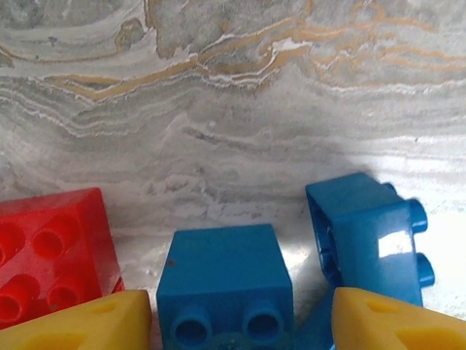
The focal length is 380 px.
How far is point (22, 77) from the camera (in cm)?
11.2
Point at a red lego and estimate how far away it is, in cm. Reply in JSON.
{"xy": [11, 262], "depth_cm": 10.4}
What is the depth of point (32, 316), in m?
0.10
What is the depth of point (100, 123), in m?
0.12
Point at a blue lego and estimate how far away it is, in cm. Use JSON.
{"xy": [224, 293], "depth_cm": 9.0}
